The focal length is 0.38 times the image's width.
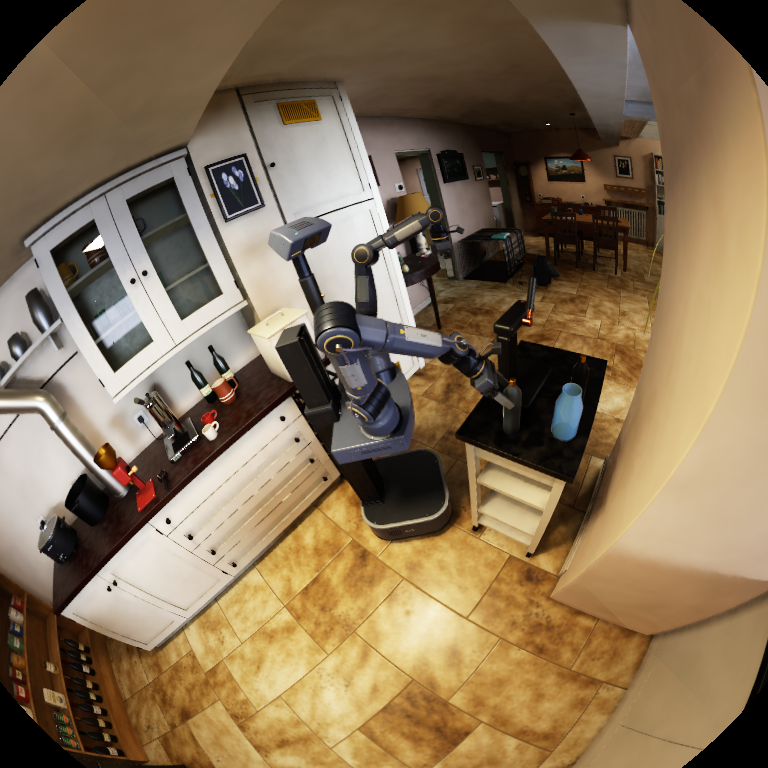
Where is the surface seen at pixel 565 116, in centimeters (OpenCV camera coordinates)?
(296.5, -437.0, 266.2)

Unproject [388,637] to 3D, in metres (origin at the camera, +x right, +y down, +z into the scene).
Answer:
(0.022, 1.264, 1.076)

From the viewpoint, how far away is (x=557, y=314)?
9.360ft

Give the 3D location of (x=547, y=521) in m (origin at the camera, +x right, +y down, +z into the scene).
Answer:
(0.629, 0.529, 0.919)

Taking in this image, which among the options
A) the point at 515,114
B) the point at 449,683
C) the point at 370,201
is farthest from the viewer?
the point at 515,114

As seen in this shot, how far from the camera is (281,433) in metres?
1.470

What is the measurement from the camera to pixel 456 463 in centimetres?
183.3

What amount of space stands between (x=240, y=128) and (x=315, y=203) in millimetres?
687

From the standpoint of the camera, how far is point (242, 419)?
1.320 metres

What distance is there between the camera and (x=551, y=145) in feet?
13.507

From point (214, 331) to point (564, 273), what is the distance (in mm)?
4539

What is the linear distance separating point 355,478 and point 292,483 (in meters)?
0.499

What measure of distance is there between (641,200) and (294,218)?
6854 mm

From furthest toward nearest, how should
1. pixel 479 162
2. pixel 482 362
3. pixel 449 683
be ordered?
pixel 479 162 > pixel 449 683 > pixel 482 362

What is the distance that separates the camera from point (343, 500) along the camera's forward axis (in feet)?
6.031

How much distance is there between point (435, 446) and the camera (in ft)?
6.544

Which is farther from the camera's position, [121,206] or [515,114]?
[515,114]

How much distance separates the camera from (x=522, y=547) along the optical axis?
1.266m

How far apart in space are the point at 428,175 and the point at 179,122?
11.966 ft

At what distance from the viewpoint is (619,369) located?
1962mm

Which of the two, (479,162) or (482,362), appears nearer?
(482,362)

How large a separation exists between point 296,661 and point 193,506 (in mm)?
1007

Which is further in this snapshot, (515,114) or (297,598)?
(515,114)
